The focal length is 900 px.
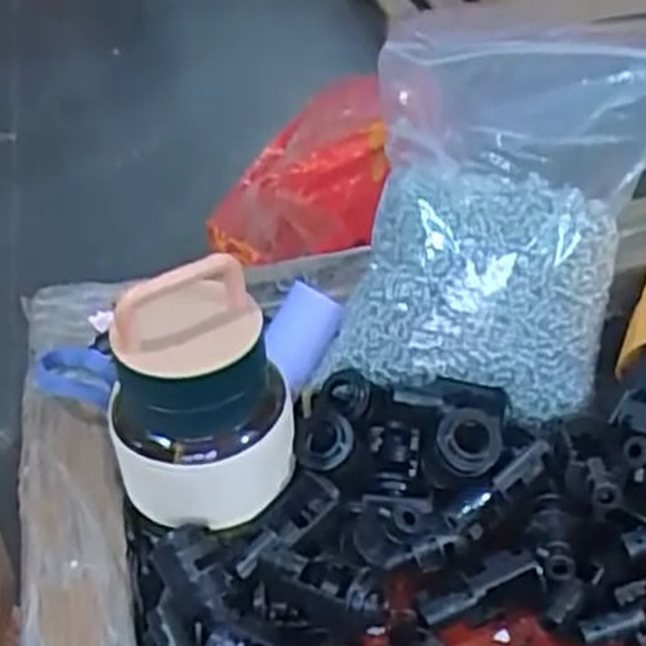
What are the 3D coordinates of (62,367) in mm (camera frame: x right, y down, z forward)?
(-138, 23, 474)

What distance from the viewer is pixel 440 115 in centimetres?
44.8

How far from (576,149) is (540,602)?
8.90 inches

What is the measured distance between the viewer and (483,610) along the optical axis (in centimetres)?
36.5

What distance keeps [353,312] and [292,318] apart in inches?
1.67

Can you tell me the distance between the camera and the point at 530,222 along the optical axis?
41.4cm

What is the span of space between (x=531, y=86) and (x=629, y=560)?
0.236 m

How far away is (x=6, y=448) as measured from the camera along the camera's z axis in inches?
59.71

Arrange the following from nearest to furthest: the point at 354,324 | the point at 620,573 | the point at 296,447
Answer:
the point at 620,573 → the point at 296,447 → the point at 354,324

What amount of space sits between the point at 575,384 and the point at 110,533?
228 mm

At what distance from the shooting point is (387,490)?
0.393 meters

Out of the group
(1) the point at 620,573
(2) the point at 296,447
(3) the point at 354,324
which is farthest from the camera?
(3) the point at 354,324

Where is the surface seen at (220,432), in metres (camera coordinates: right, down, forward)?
(-0.042, 0.044, 0.361)

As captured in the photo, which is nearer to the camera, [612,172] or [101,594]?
[101,594]

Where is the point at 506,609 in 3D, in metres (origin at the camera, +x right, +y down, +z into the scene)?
(0.076, 0.119, 0.369)

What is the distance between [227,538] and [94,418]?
0.109m

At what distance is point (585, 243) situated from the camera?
16.44 inches

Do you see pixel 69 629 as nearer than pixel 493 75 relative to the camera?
Yes

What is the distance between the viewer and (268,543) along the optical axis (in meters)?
0.365

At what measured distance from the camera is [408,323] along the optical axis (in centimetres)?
41.4

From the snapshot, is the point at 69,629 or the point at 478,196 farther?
the point at 478,196

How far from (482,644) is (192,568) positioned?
0.400 feet

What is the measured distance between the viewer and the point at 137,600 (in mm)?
369
